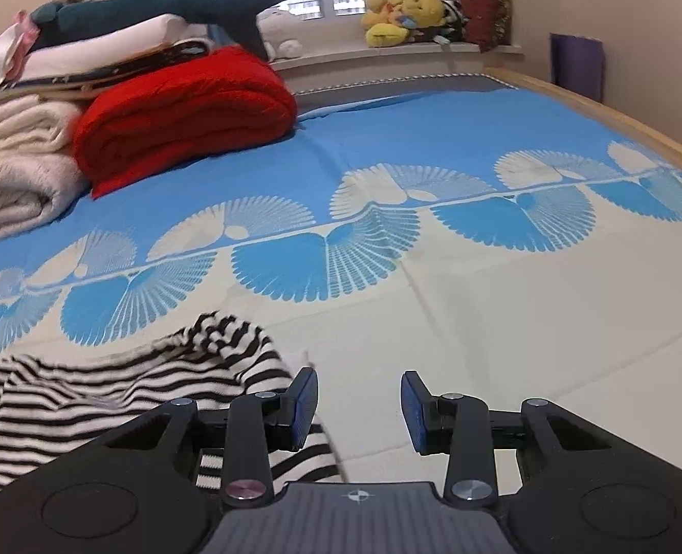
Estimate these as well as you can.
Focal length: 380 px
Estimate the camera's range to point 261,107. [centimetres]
82.4
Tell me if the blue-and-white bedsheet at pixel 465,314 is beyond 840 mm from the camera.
No
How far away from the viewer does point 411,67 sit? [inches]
50.8
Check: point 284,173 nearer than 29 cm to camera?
No
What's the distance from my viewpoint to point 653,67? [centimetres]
80.7
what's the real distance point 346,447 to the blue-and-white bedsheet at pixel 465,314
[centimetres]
17.9
